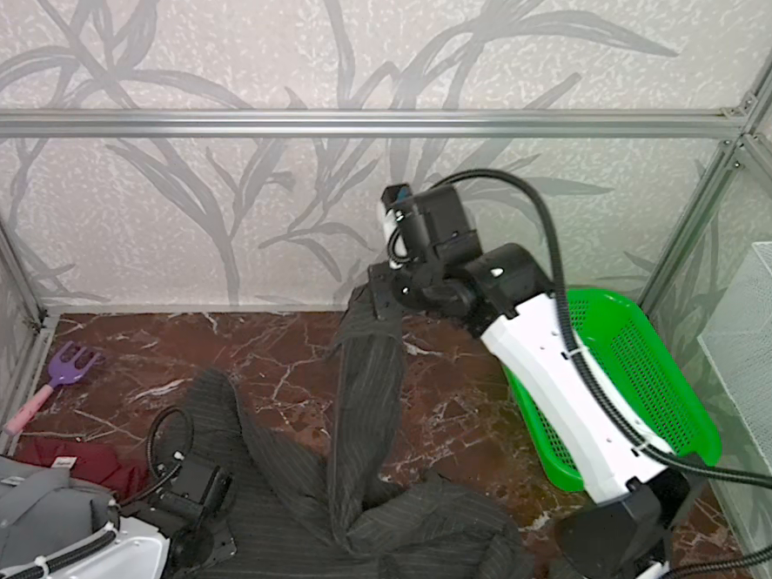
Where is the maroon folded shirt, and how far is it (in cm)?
(97, 463), 101.8 cm
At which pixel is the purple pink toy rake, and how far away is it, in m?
(64, 367), 1.147 m
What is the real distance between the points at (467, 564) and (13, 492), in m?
0.648
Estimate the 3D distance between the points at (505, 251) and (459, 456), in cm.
52.4
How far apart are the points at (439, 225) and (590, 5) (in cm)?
50.2
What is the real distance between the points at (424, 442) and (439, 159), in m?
0.465
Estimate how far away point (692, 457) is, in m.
0.531
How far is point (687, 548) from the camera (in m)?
0.943
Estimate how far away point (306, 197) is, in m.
1.096
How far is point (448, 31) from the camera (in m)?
0.894
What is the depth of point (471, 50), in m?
0.913
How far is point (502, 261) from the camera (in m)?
0.582
